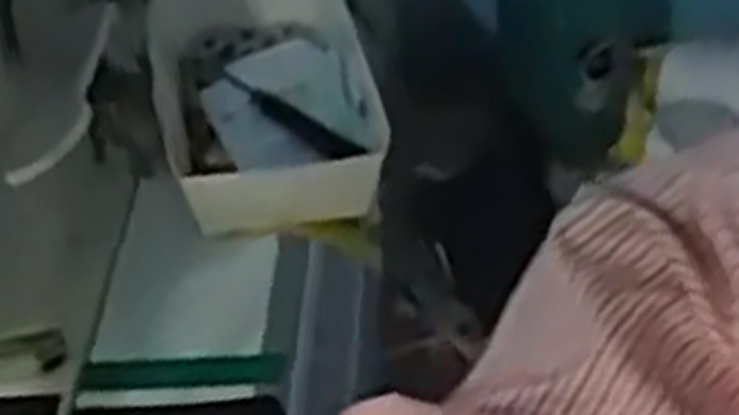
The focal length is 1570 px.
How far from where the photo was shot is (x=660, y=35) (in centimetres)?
105.2

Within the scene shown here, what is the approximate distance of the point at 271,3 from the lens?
2.817 feet

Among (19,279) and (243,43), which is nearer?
(19,279)

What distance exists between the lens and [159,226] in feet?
2.31

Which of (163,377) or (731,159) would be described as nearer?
(731,159)

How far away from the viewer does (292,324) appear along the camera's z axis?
62.7 cm

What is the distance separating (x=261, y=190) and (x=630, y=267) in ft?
0.96

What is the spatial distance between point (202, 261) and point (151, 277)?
2.3cm

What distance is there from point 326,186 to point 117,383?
13.3 centimetres

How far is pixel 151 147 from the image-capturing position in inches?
31.23

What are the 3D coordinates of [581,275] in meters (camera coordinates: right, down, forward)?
(0.056, 0.018, 0.413)

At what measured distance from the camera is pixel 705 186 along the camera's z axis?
42.1cm

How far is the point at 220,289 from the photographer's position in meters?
0.66

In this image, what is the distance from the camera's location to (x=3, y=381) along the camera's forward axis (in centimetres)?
61.6

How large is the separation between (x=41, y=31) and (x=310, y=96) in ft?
0.46

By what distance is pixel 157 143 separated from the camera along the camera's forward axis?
0.80 metres

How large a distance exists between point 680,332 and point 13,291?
0.40m

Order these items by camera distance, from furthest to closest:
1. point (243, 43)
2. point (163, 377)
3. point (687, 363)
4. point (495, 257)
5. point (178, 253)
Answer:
point (495, 257)
point (243, 43)
point (178, 253)
point (163, 377)
point (687, 363)

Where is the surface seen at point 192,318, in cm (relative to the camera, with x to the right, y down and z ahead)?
(-7.2, 4.5, 64.0)

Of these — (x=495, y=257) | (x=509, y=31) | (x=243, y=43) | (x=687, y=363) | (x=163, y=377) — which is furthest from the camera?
(x=509, y=31)

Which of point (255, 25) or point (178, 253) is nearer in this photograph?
point (178, 253)

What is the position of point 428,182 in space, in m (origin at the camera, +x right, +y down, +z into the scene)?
(0.040, -0.017, 1.068)

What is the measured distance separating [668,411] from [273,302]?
0.27 m
